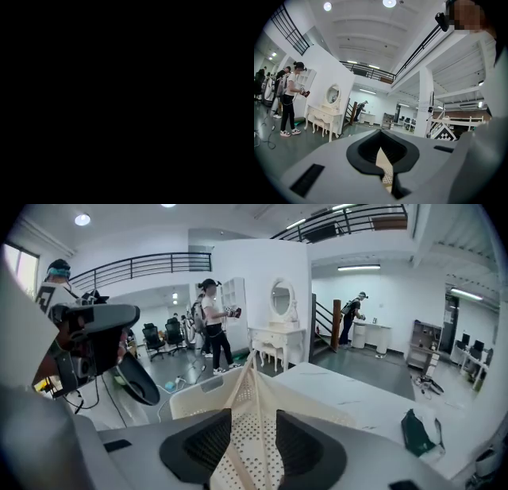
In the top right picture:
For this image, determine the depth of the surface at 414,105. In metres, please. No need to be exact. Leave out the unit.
4.42
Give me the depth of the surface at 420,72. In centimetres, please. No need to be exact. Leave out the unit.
132
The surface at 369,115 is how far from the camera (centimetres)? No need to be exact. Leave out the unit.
429
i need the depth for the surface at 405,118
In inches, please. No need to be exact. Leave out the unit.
179
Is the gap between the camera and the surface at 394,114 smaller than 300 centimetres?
No.
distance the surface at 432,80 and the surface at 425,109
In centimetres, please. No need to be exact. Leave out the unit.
77
